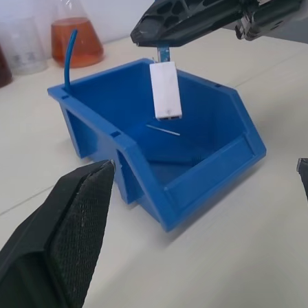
What is the distance between the camera and the bin at (206, 161) in cm? Round it. Answer: About 21cm.
Distance from the bin at (206, 161) to the white coupler at (164, 91) in cm? Round it. Answer: About 7cm.
how far away is the white coupler at (164, 91) from the camera in this shot
Answer in cm. Round it. Answer: About 17cm.
